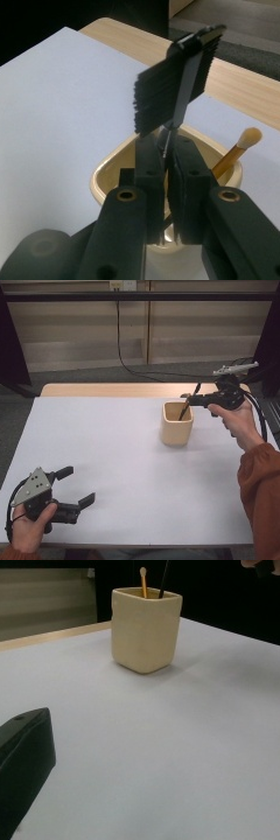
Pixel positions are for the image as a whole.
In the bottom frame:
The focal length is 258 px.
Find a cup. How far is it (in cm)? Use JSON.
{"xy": [145, 629], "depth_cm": 35.1}
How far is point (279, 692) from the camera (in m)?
0.39
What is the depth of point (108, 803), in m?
0.20
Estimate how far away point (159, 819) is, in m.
0.19
